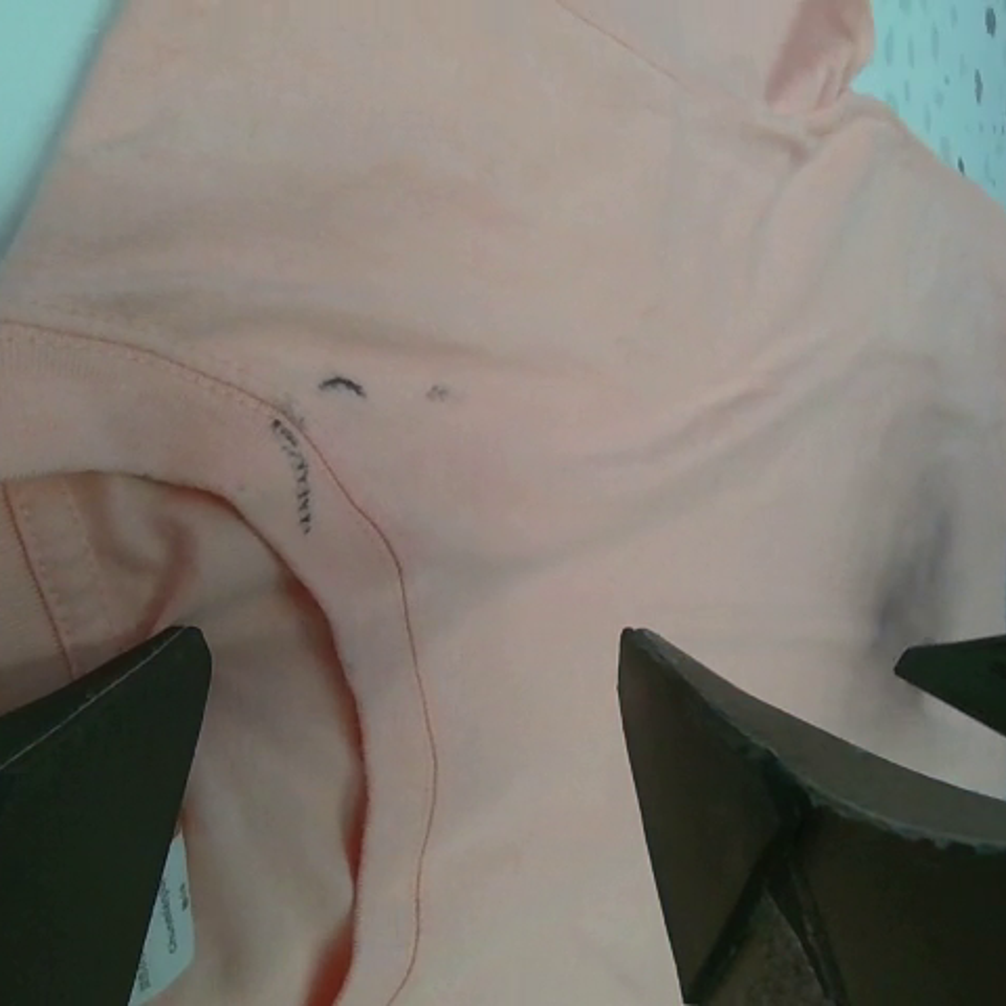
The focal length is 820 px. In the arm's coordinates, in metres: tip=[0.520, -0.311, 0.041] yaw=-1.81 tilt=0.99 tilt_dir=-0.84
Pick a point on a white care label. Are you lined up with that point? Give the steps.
White care label: at (170, 944)
Where the gripper would land if lowered straight down: (329, 621)
Error right in the picture ≈ -0.035 m
Error up in the picture ≈ -0.055 m
Picture right, in the arm's axes = (cos(yaw), sin(yaw)) = (cos(-1.81), sin(-1.81)) = (-0.237, -0.972)
Picture up, in the arm's axes = (-sin(yaw), cos(yaw)) = (0.972, -0.237)
Move = error right × picture right + error up × picture up = -0.035 × (-0.237, -0.972) + (-0.055) × (0.972, -0.237) = (-0.045, 0.047) m
Goal = tip + move = (0.520, -0.311) + (-0.045, 0.047) = (0.475, -0.264) m
Distance to move = √((-0.045)² + 0.047²) = 0.065 m
Lined up (within 0.02 m)? 0.065 ≥ 0.02, so no
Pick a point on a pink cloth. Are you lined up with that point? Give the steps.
Pink cloth: at (422, 346)
Where the gripper would land if lowered straight down: (329, 621)
Error right in the picture ≈ 0.026 m
Error up in the picture ≈ 0.058 m
Picture right, in the arm's axes = (cos(yaw), sin(yaw)) = (cos(-1.81), sin(-1.81)) = (-0.237, -0.972)
Picture up, in the arm's axes = (-sin(yaw), cos(yaw)) = (0.972, -0.237)
Move = error right × picture right + error up × picture up = 0.026 × (-0.237, -0.972) + 0.058 × (0.972, -0.237) = (0.050, -0.039) m
Goal = tip + move = (0.520, -0.311) + (0.050, -0.039) = (0.570, -0.350) m
Distance to move = √(0.050² + (-0.039)²) = 0.063 m
Lined up (within 0.02 m)? 0.063 ≥ 0.02, so no
